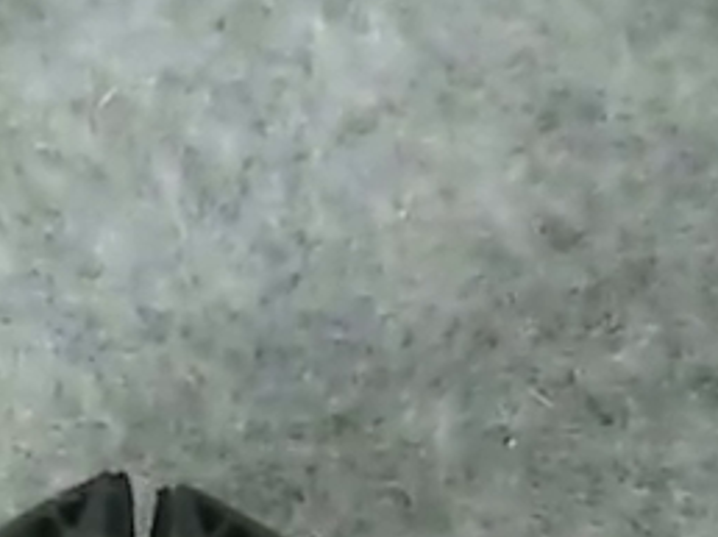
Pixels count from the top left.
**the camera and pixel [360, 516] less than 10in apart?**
Yes.

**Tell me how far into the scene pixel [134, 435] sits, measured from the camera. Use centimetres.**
14.9cm.

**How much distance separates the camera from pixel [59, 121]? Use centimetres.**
15.0cm.

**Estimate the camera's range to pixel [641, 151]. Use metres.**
0.166m.

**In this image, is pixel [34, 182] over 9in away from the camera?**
No.

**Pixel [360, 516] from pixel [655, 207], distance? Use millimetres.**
55mm.

